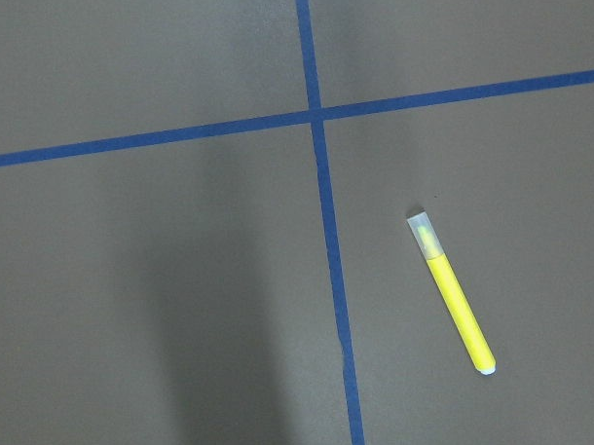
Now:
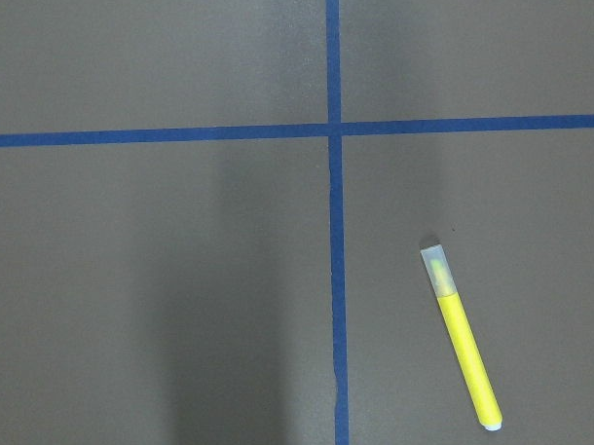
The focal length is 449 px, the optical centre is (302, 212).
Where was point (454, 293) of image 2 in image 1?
[441, 254]
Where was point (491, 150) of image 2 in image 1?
[462, 119]
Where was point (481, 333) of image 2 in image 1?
[469, 288]
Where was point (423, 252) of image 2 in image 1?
[409, 221]
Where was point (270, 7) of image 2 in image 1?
[242, 4]
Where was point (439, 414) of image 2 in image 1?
[439, 365]
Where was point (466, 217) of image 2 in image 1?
[446, 184]
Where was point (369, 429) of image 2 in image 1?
[376, 387]
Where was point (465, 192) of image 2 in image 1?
[443, 160]
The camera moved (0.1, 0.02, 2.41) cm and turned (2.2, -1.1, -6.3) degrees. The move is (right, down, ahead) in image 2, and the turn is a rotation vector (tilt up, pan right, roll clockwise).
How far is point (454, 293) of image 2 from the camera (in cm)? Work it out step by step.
Match in image 1: (441, 254)
Lens distortion: small
Without the rotation = (441, 254) rotated by (-2.2, 1.1, 6.3) degrees = (445, 287)
Shift in x = 445 - 454 = -9 px, too small to triangulate
Estimated depth: about 32.7 cm
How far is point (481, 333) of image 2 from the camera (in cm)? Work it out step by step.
Match in image 1: (469, 288)
Lens distortion: small
Without the rotation = (469, 288) rotated by (-2.2, 1.1, 6.3) degrees = (470, 325)
Shift in x = 470 - 481 = -11 px
Pixels from centre = 470 - 302 = 168 px
Depth = (focal length * move right - pixels from centre * move ahead) / shift = (449 * 0.1 - 168 * 2.41) / (-11) = (44.9 - 404.88) / (-11) = -359.98 / (-11) = 32.7 cm
